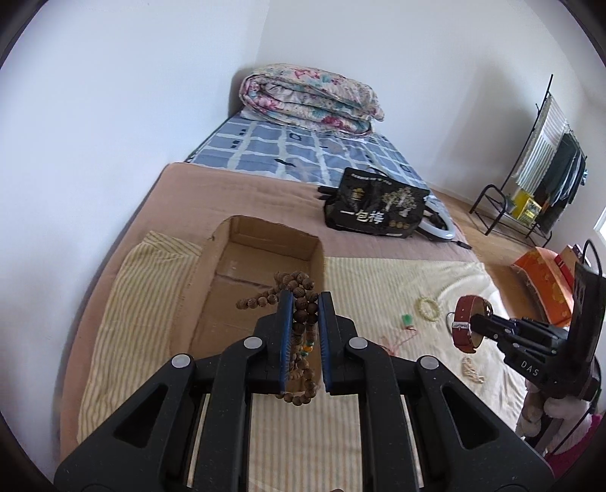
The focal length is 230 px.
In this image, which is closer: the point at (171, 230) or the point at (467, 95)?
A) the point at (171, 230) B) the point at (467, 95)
A) the point at (171, 230)
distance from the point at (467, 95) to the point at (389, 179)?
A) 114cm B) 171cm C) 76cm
B) 171cm
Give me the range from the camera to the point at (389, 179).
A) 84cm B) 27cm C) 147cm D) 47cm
D) 47cm
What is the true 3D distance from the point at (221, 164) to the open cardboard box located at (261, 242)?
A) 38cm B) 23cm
A) 38cm
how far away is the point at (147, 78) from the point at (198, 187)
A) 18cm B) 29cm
B) 29cm
